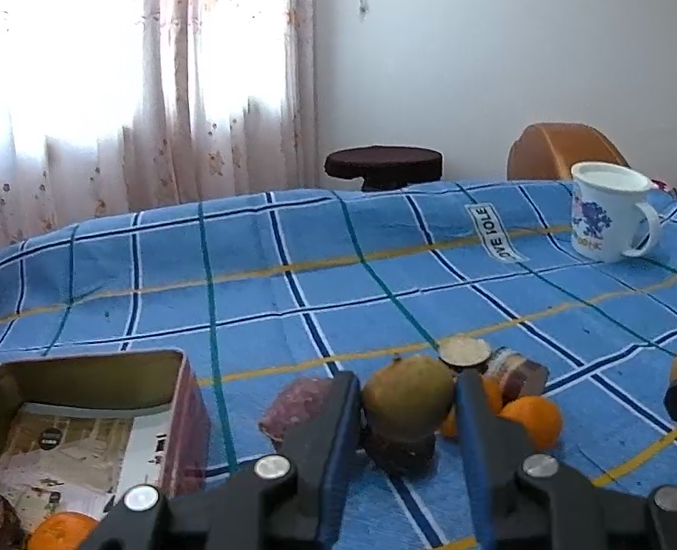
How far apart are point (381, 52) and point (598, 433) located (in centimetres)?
256.8

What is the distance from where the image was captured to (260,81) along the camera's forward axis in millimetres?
1999

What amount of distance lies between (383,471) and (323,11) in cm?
271.9

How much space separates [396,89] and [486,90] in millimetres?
531

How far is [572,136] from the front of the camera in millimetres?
1333

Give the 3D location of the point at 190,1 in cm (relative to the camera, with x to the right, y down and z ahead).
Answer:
(-58.8, -99.7, 132.8)

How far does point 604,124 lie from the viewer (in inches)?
82.17

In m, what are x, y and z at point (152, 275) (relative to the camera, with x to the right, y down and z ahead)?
(-0.191, 0.001, 0.417)

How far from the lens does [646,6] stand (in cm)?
171.4

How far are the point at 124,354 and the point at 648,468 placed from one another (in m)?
0.30

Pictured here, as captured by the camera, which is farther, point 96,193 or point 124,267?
point 96,193

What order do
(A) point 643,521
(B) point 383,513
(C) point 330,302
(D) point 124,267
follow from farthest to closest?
(D) point 124,267 → (C) point 330,302 → (B) point 383,513 → (A) point 643,521

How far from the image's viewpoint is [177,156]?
144.6 centimetres

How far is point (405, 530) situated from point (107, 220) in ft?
1.45

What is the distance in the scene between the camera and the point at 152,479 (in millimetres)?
201

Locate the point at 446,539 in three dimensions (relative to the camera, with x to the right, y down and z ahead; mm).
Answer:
(43, 117, 163)

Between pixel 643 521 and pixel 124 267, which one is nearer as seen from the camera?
pixel 643 521

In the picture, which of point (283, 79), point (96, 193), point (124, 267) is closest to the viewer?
point (124, 267)

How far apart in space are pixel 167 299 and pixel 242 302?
7.8cm

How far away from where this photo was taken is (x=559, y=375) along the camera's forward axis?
25.6 centimetres

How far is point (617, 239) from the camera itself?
1.345ft

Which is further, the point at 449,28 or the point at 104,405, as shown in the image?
the point at 449,28

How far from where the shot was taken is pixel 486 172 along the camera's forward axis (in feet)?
7.94
